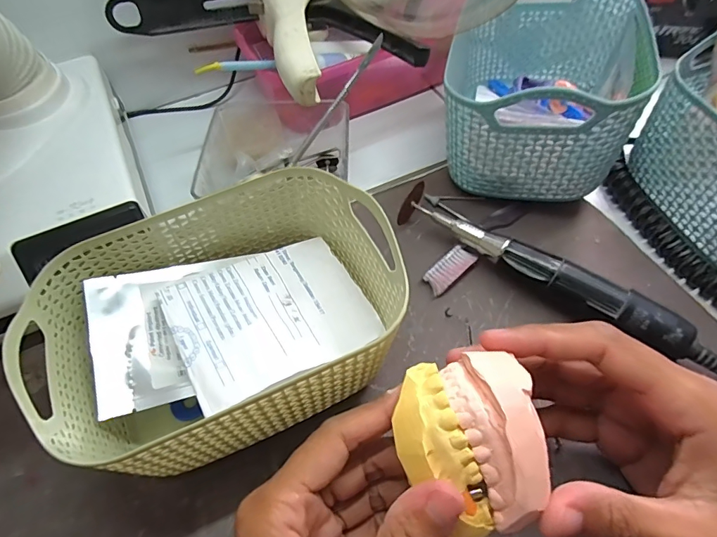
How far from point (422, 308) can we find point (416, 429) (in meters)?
0.123

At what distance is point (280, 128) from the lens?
1.135ft

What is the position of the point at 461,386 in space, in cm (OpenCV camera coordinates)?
(4.0, 4.7, 17.8)

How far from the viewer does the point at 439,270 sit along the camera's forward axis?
0.294 metres

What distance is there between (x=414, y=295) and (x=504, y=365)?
0.116m

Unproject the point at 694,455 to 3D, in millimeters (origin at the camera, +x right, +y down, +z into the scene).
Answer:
(123, 69, 175)

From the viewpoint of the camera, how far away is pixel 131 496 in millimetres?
220

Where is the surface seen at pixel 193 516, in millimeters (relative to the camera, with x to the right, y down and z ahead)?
(-85, 128, 218)

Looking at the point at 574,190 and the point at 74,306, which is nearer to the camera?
the point at 74,306

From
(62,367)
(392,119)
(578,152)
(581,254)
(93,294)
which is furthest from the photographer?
(392,119)

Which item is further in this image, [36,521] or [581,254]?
[581,254]

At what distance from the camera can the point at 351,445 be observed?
0.180 m

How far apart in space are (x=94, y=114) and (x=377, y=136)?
0.220 metres

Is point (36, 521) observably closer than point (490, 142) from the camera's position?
Yes

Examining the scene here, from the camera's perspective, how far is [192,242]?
245mm

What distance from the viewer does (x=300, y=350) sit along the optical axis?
0.740 feet

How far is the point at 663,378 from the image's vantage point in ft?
0.582

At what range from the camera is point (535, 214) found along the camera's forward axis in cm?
32.8

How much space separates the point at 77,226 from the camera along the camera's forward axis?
0.793ft

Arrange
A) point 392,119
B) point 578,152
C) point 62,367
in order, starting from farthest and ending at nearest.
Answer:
point 392,119, point 578,152, point 62,367

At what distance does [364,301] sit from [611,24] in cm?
29.6

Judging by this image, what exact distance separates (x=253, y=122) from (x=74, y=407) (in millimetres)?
230

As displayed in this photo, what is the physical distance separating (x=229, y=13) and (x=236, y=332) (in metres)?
0.272
